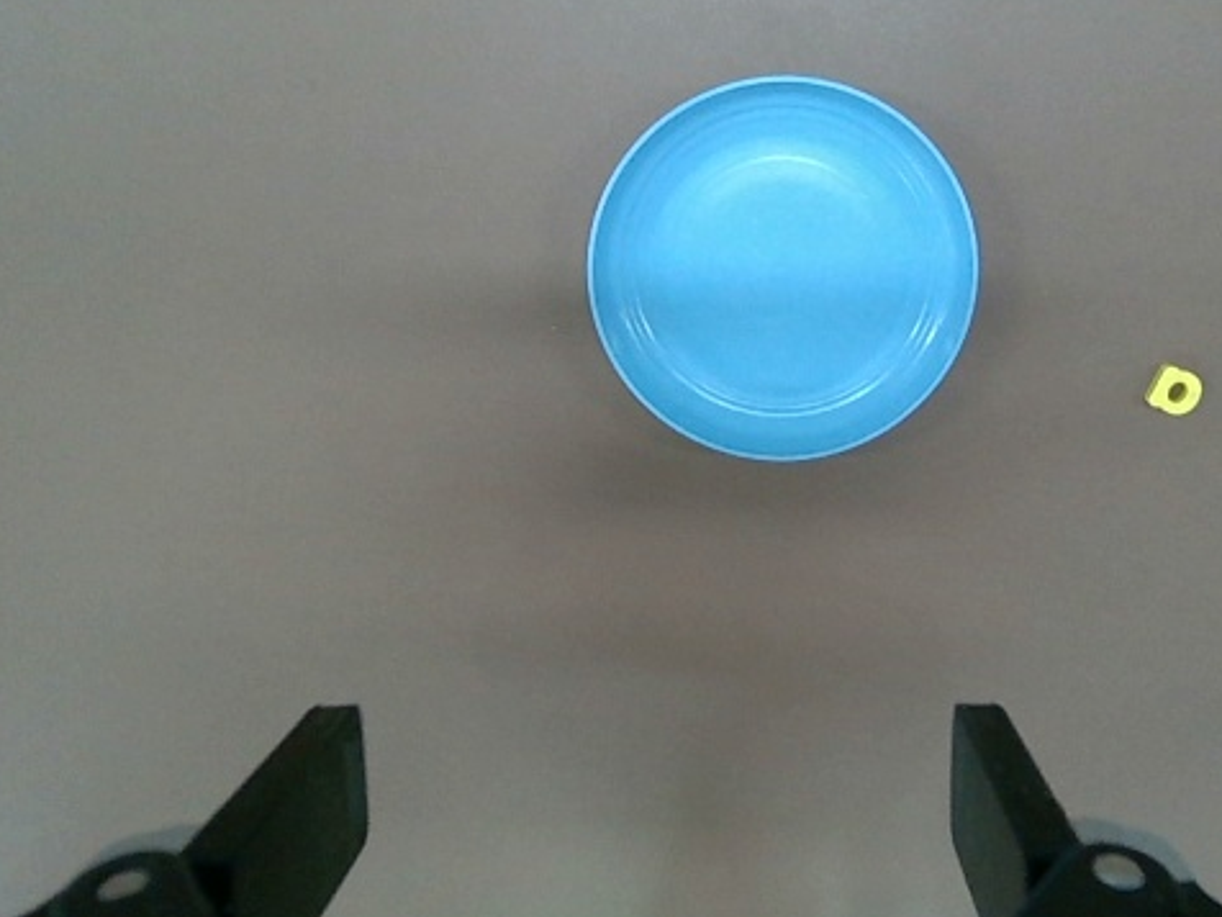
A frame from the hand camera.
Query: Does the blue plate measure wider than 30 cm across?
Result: no
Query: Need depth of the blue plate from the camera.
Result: 51.7 cm
